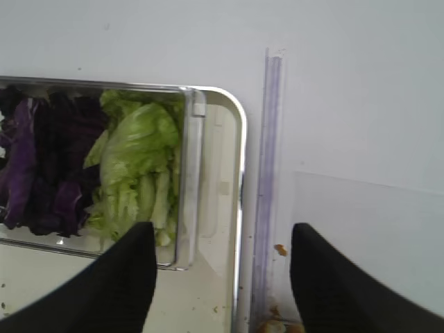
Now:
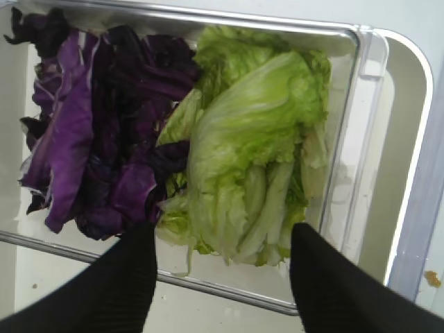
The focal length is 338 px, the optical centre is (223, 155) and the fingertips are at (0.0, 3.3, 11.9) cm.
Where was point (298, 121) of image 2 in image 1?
[166, 144]
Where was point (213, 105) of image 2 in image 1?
[110, 138]
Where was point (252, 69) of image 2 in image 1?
[130, 114]
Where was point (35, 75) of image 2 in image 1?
[0, 128]
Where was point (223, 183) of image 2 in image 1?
[121, 188]
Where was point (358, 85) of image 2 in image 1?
[190, 121]
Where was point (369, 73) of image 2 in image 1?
[197, 113]
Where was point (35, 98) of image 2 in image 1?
[1, 143]
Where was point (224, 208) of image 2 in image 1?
[123, 205]
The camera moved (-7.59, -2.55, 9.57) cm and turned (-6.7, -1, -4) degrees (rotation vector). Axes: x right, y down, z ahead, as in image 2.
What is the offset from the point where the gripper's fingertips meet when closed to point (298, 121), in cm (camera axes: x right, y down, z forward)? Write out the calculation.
In image 1: (166, 144)
Lens distortion: small
Corrected for the turn = (166, 144) rotated by (6.7, 1, 4) degrees = (174, 100)
Parallax in x = 174 - 298 = -124 px
Pixels from centre = 174 - 223 = -49 px
Depth = (focal length × move right - pixels from centre × move ahead) / parallax = (338 × (-7.59) - (-49) × 9.57) / (-124) = (-2565.42 - (-468.93)) / (-124) = -2096.49 / (-124) = 16.9 cm
Right of the camera = (x - centre x) × depth / focal length = (298 - 223) × 16.9 / 338 = 3.8 cm
Down from the camera = (y - centre y) × depth / focal length = (121 - 155) × 16.9 / 338 = -1.7 cm
Offset = (right, down, depth) - fingertips = (3.8, -1.7, 16.9) - (0.0, 3.3, 11.9) = (3.8, -5.0, 5.0) cm
Is that point where the fingertips would close? no
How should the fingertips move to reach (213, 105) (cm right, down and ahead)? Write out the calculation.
In image 1: (110, 138)
Lens distortion: small
Corrected for the turn = (110, 138) rotated by (6.7, 1, 4) degrees = (118, 90)
Parallax in x = 118 - 213 = -95 px
Pixels from centre = 118 - 223 = -105 px
Depth = (focal length × move right - pixels from centre × move ahead) / parallax = (338 × (-7.59) - (-105) × 9.57) / (-95) = (-2565.42 - (-1004.85)) / (-95) = -1560.57 / (-95) = 16.4 cm
Right of the camera = (x - centre x) × depth / focal length = (213 - 223) × 16.4 / 338 = -0.5 cm
Down from the camera = (y - centre y) × depth / focal length = (105 - 155) × 16.4 / 338 = -2.4 cm
Offset = (right, down, depth) - fingertips = (-0.5, -2.4, 16.4) - (0.0, 3.3, 11.9) = (-0.5, -5.7, 4.5) cm
Is that point where the fingertips would close? no
